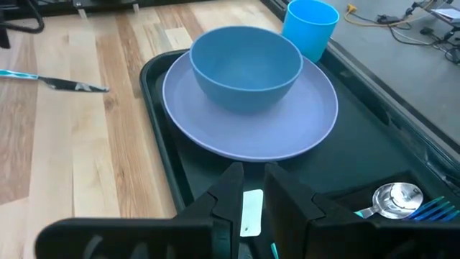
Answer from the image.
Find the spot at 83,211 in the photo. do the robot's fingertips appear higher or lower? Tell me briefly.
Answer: In the photo, the robot's fingertips appear higher than the spot at 83,211.
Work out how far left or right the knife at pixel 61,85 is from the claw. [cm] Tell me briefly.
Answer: About 27cm to the left.
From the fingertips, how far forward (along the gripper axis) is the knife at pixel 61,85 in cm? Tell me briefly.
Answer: The knife at pixel 61,85: 27cm.
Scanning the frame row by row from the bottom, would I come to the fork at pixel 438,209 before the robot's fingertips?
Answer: Yes.
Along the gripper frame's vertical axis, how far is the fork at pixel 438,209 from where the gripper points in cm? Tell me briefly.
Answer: Just 13cm down.
